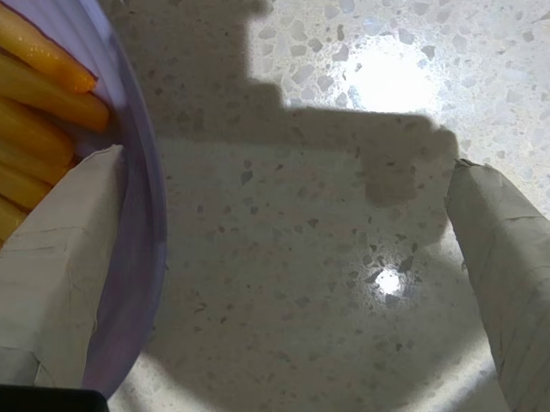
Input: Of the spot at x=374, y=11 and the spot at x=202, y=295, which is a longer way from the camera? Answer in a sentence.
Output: The spot at x=202, y=295 is more distant.
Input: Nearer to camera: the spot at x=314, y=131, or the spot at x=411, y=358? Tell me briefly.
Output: The spot at x=314, y=131, by the look of it.
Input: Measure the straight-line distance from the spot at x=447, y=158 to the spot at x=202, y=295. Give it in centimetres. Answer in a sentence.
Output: It comes to 9.0 cm.
